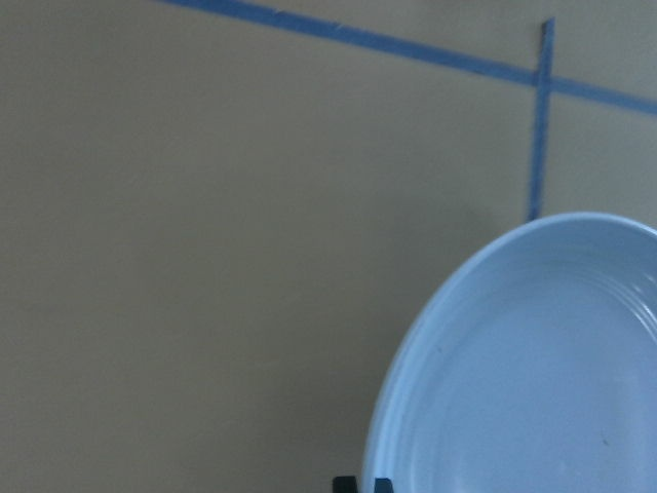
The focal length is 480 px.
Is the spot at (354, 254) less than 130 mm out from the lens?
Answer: no
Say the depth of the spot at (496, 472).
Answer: 201 mm
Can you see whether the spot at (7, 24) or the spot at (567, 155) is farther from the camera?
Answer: the spot at (567, 155)
